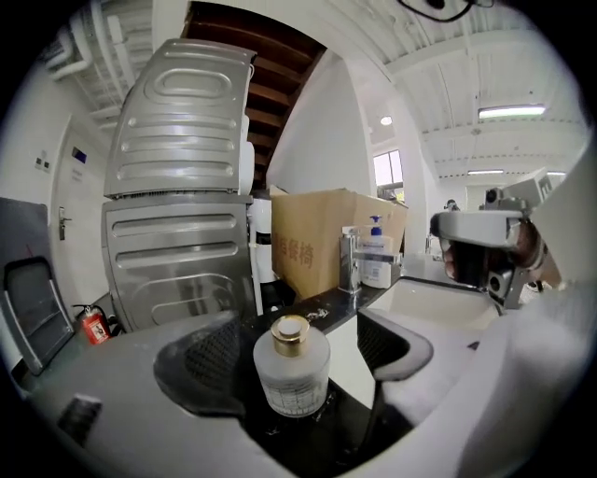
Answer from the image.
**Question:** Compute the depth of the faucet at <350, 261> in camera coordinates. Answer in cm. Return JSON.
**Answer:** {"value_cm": 34.1}

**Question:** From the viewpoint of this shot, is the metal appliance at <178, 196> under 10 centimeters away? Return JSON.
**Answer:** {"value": false}

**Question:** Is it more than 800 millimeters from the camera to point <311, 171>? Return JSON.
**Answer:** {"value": true}

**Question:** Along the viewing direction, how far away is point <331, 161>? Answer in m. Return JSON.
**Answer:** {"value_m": 1.111}

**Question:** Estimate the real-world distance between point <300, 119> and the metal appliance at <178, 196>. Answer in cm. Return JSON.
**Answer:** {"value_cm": 165.2}

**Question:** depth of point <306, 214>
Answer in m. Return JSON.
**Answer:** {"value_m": 0.513}

